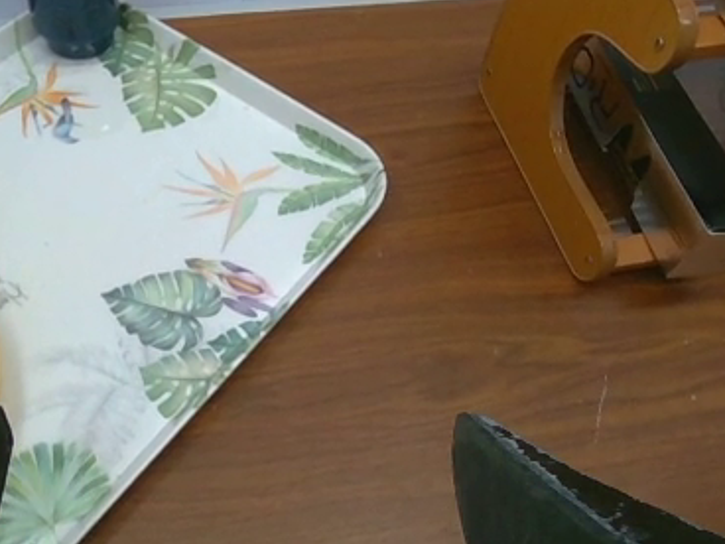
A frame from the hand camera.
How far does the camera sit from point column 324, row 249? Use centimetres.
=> 48.7 centimetres or so.
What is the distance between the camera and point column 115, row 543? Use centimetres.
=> Approximately 37.4 centimetres.
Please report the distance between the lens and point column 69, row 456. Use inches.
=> It's roughly 15.3 inches from the lens.
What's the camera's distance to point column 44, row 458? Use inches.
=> Somewhere near 15.1 inches.
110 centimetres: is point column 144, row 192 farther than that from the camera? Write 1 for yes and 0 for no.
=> 0
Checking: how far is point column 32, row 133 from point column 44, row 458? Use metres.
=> My estimate is 0.234 metres.
